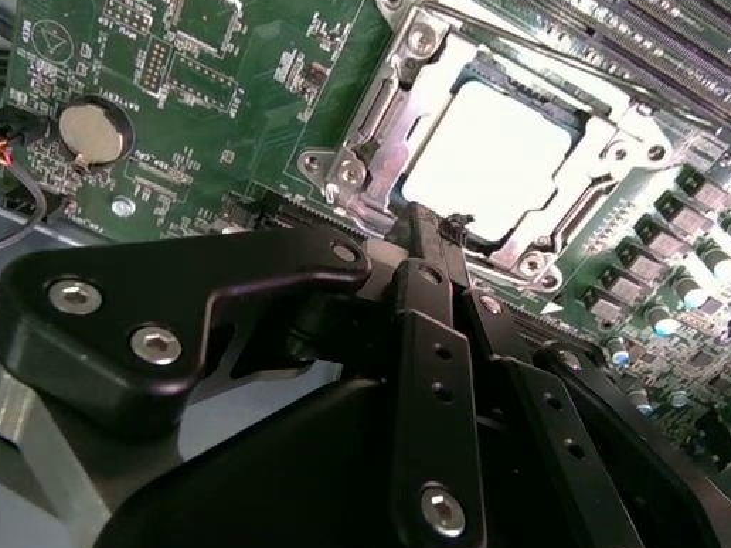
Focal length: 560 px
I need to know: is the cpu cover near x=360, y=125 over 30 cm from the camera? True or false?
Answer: false
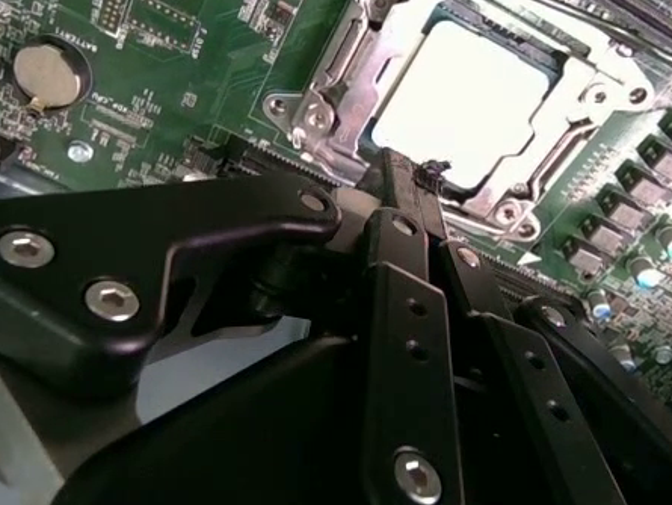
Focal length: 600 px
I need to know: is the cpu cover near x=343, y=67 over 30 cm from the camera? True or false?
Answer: false
